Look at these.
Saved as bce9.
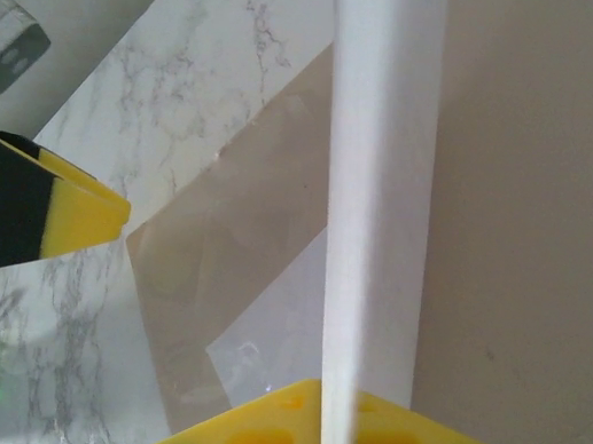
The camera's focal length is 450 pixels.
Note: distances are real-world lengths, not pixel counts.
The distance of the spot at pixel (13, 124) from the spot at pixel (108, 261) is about 32.2 cm.
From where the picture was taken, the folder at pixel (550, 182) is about 17.0 cm away.
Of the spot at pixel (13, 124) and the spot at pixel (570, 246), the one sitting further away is the spot at pixel (13, 124).
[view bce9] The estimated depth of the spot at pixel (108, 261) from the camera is 34.5 cm.
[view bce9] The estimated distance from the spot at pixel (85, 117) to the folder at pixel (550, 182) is 43.9 cm.
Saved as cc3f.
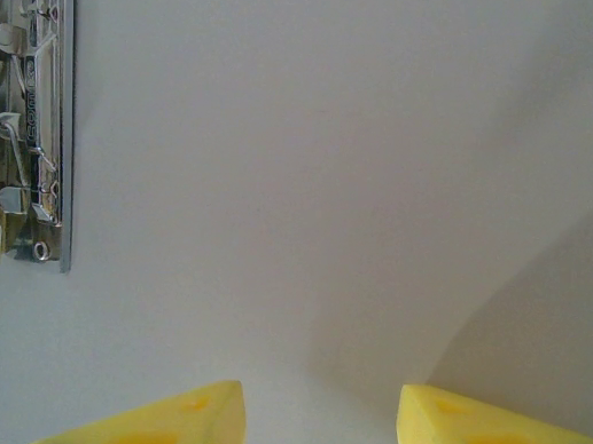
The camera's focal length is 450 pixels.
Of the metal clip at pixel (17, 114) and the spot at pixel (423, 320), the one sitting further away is the metal clip at pixel (17, 114).
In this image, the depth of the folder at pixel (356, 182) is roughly 9.4 cm.
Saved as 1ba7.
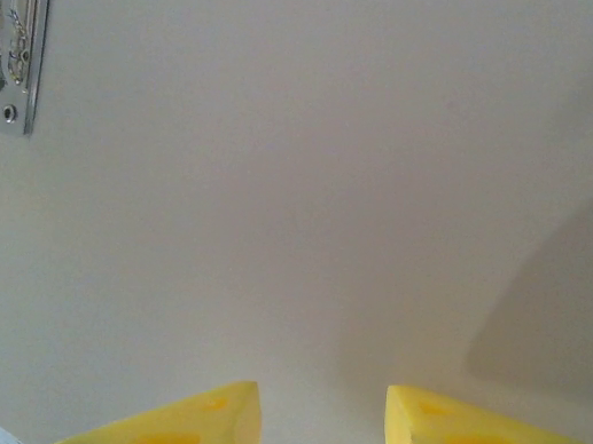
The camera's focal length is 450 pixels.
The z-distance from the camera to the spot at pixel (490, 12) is 8.6 cm.
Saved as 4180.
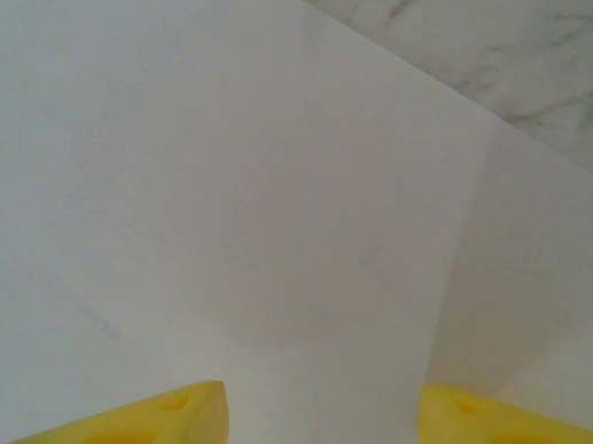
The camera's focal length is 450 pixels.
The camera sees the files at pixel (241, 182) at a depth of 10.3 cm.
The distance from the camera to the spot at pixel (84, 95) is 11.8 cm.
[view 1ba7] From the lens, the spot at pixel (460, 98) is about 8.9 cm away.
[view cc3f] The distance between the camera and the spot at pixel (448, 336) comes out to 8.6 cm.
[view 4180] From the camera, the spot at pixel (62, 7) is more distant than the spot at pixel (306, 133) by 2.2 cm.
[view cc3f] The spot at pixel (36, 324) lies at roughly 15.4 cm from the camera.
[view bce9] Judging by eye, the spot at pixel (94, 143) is 43.2 cm from the camera.
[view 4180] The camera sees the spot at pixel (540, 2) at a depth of 7.8 cm.
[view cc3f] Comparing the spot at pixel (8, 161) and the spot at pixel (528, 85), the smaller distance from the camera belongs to the spot at pixel (528, 85).
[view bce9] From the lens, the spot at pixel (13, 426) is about 34.3 cm away.
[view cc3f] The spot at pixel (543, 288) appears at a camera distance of 7.7 cm.
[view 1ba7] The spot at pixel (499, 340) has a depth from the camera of 8.6 cm.
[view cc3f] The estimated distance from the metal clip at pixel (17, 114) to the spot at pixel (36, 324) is 6.9 cm.
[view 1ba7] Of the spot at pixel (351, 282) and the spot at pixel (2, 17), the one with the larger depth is the spot at pixel (2, 17).
